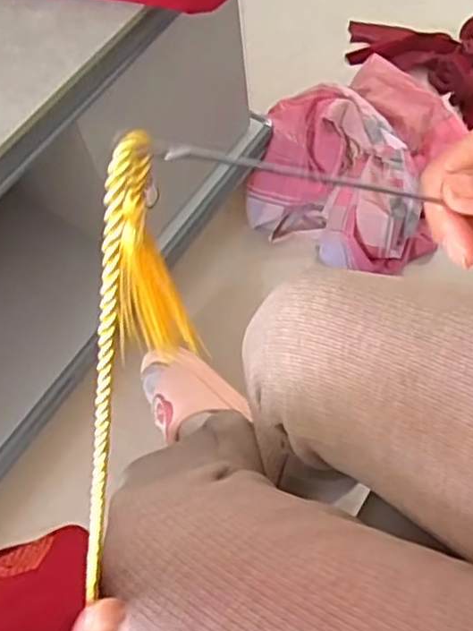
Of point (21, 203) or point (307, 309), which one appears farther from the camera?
point (21, 203)

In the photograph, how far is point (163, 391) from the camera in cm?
81.8

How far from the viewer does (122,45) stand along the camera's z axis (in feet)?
1.741

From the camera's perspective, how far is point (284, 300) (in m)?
0.455

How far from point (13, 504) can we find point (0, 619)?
1.814 ft

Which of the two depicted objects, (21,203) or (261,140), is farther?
(261,140)

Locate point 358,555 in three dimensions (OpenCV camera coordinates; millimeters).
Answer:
(71, 138, 393)

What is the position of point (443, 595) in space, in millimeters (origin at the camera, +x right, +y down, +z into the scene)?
(115, 154, 374)

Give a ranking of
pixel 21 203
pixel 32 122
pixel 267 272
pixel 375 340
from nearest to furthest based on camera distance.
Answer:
1. pixel 375 340
2. pixel 32 122
3. pixel 21 203
4. pixel 267 272

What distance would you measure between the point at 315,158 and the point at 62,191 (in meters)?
0.356

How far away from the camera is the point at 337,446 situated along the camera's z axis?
1.461 feet

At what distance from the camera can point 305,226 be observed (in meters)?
0.989

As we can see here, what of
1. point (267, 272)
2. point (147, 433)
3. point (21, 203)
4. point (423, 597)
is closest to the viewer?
point (423, 597)

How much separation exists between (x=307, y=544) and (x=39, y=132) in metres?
0.364

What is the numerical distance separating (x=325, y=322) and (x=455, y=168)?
0.184 metres

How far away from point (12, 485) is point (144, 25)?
1.904 feet

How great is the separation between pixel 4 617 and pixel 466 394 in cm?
27.1

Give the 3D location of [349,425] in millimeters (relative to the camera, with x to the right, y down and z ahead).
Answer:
(73, 70, 432)

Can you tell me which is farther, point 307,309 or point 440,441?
point 307,309

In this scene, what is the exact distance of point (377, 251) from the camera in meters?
0.925

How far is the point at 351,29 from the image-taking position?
1.114 metres

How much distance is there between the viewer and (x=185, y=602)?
37.6 cm

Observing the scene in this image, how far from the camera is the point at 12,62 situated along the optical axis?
1.686 ft
